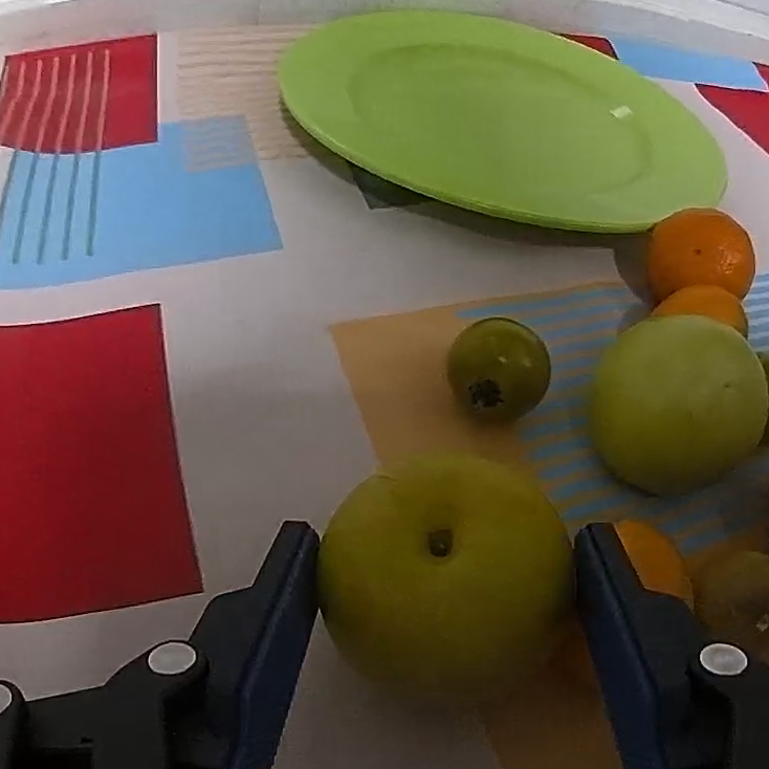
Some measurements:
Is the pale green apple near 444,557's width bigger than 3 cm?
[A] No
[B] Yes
[B] Yes

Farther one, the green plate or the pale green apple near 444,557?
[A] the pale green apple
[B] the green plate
[B] the green plate

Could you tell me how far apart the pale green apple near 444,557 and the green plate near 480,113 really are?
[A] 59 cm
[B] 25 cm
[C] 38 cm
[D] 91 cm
[B] 25 cm

